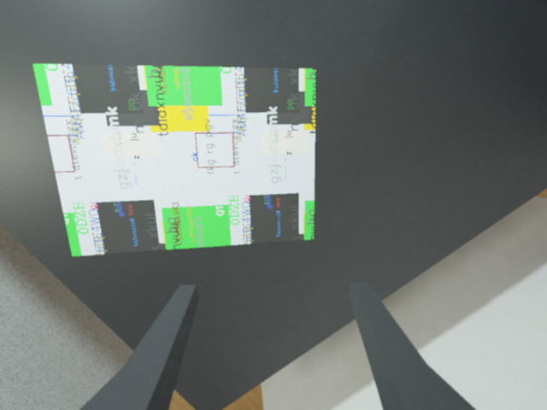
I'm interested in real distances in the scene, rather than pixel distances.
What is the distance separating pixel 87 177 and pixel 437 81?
43.6 centimetres

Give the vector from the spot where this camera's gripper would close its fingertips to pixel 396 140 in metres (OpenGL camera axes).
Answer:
(0.158, 0.119, -0.227)

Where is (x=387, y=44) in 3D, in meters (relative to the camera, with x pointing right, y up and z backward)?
(0.136, 0.191, -0.307)

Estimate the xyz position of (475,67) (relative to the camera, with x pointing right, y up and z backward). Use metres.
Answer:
(0.257, 0.175, -0.328)

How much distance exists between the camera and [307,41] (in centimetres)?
29.4

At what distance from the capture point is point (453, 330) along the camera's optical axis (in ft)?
1.58

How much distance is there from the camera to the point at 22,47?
25.9 cm

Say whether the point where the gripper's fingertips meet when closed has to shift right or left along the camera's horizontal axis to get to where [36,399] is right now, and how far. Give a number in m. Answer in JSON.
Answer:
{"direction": "left", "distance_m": 0.435}

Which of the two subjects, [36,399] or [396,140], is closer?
[396,140]

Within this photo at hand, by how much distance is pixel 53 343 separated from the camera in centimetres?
55.5

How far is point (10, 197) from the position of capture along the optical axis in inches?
11.25

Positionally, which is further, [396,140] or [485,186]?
[485,186]

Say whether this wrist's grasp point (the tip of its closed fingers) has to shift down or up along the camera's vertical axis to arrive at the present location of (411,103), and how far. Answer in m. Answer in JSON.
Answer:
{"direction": "up", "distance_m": 0.163}

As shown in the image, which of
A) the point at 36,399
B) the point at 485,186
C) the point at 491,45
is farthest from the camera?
the point at 36,399

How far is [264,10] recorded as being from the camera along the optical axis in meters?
0.28

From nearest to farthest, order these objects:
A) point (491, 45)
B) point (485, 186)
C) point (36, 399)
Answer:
point (491, 45) < point (485, 186) < point (36, 399)

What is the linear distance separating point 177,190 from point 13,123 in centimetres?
17.7

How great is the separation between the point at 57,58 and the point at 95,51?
1.48 inches

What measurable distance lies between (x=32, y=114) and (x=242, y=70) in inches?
8.95

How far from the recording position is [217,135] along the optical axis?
0.990ft

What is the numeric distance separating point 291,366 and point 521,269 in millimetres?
532

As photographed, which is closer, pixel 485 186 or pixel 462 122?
pixel 462 122

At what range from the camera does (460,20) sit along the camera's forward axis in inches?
12.31

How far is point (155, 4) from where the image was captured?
0.27 meters

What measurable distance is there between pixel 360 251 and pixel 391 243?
4.6 centimetres

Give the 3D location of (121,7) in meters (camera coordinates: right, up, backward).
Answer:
(-0.155, 0.202, -0.263)

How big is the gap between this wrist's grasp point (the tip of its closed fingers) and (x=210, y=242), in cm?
23.5
